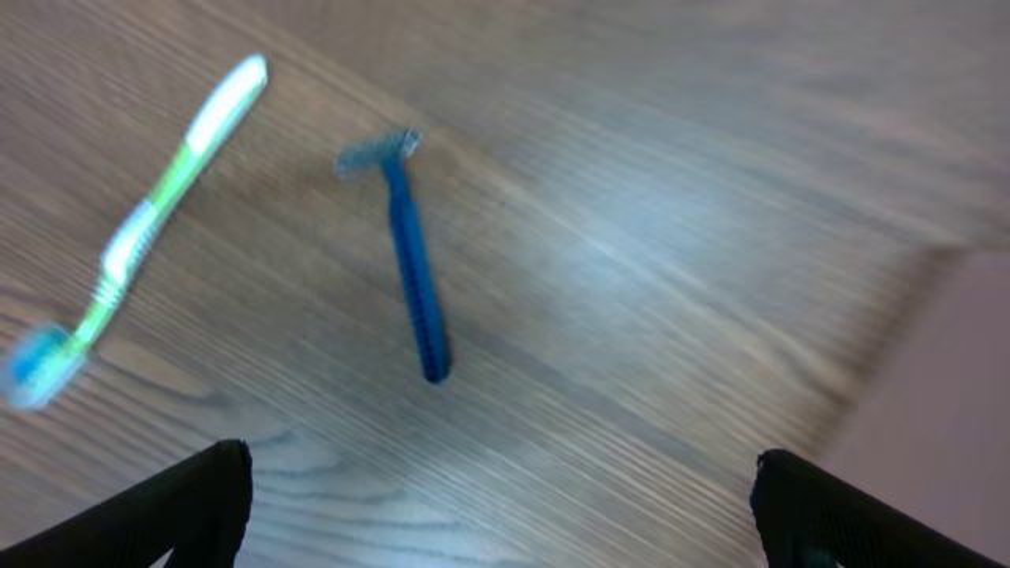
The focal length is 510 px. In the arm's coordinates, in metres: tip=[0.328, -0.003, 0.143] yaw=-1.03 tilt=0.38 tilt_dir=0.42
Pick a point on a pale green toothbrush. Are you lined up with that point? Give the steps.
Pale green toothbrush: pixel (51, 352)
Spot straight below the gripper: (489, 332)
Error right in the image ~ -0.200 m
Error up in the image ~ -0.011 m
Image right, in the arm's axes = (cos(yaw), sin(yaw)) = (cos(-1.03), sin(-1.03)) = (0.515, -0.857)
Image up, in the arm's axes = (-sin(yaw), cos(yaw)) = (0.857, 0.515)
Move = error right * image right + error up * image up = -0.200 * (0.515, -0.857) + (-0.011) * (0.857, 0.515) = (-0.112, 0.166) m
New position = tip + move = (0.328, -0.003) + (-0.112, 0.166) = (0.216, 0.163) m
Distance to move = sqrt((-0.112)**2 + 0.166**2) = 0.200 m
Lined up (within 0.02 m)? 0.200 >= 0.02, so no
